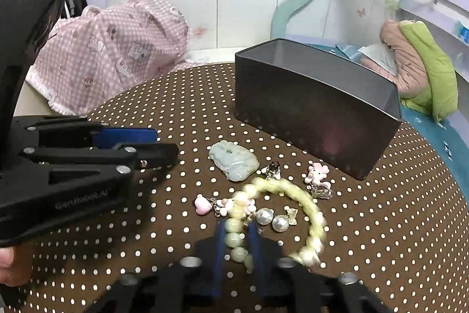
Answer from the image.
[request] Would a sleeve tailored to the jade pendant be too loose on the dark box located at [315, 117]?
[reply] no
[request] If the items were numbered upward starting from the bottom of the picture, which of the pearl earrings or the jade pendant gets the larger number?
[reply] the jade pendant
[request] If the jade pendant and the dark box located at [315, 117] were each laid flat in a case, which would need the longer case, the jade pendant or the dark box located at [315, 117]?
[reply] the dark box
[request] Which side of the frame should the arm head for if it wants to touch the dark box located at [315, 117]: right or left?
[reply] right
